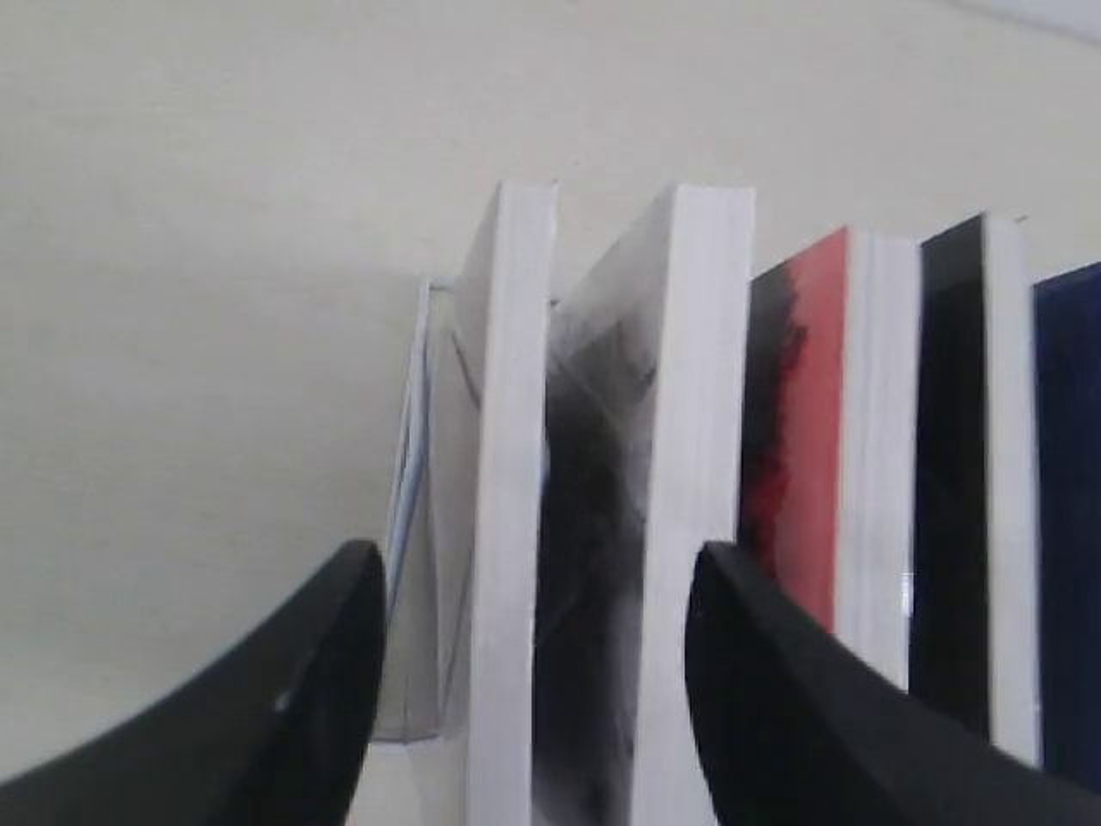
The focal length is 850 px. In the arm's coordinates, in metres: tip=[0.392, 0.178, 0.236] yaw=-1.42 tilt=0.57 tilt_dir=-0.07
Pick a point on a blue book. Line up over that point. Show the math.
Blue book: at (1069, 300)
Going straight down, the gripper lands at: (513, 590)
Offset right in the image ≈ 0.130 m
Offset up in the image ≈ 0.066 m
Image right, in the arm's axes = (cos(yaw), sin(yaw)) = (cos(-1.42), sin(-1.42)) = (0.150, -0.989)
Image up, in the arm's axes = (-sin(yaw), cos(yaw)) = (0.989, 0.150)
Move = offset right × image right + offset up × image up = 0.130 × (0.150, -0.989) + 0.066 × (0.989, 0.150) = (0.085, -0.119) m
New position = tip + move = (0.392, 0.178) + (0.085, -0.119) = (0.477, 0.059) m
Length of the move = √(0.085² + (-0.119)²) = 0.146 m
Lined up before moving (within 0.02 m)? 0.146 ≥ 0.02, so no
